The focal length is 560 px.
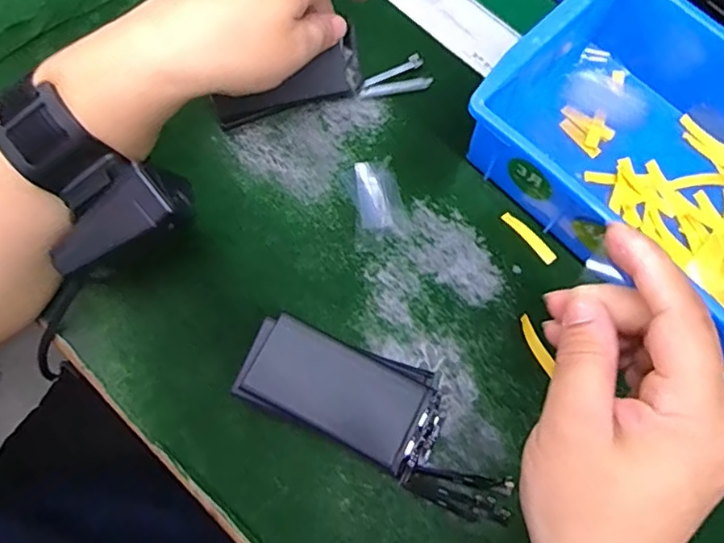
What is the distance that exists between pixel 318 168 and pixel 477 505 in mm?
210

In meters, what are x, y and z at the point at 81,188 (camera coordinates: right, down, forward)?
(-0.131, -0.039, 0.263)

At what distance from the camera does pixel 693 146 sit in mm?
342

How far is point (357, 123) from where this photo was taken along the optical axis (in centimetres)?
35.3

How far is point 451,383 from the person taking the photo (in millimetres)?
309

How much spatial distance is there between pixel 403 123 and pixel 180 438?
0.226m

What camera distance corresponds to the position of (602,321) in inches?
8.23

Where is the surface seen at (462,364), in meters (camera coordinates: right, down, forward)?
(0.056, 0.052, 0.312)

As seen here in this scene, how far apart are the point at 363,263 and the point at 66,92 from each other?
0.170 meters

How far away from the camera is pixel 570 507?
0.185 m

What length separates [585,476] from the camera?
18.2cm

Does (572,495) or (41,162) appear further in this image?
(41,162)

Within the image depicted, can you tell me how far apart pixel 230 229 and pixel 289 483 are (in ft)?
0.476

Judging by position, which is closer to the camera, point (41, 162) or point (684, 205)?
point (41, 162)

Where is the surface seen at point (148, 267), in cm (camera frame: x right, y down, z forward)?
(-12.2, -0.3, 32.4)

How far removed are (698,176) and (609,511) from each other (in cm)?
23.9

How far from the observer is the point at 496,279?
1.074ft

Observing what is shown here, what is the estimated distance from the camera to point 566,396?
0.196 m

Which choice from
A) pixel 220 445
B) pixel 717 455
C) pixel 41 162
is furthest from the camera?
pixel 220 445

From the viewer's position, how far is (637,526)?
0.577ft

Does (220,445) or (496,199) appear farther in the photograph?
(496,199)

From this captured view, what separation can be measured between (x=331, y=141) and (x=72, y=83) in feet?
0.489

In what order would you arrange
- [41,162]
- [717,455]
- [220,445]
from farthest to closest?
[220,445]
[41,162]
[717,455]
